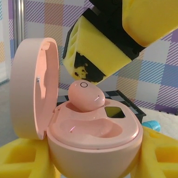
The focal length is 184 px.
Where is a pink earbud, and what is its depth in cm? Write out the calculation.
Pixel: (86, 95)
Opposite edges: (75, 106), (96, 86)
Span in the image = √((96 − 75)² + (106 − 86)²) = 29 px
Physical span ≈ 1.6 cm
Distance from the camera = focal length × physical span / span in the image = 184 × 1.6 / 29 = 10.2 cm
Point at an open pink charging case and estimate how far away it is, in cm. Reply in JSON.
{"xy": [87, 137], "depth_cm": 6.3}
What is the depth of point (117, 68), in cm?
14.0
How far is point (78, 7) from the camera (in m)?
0.74
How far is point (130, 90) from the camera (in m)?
0.78
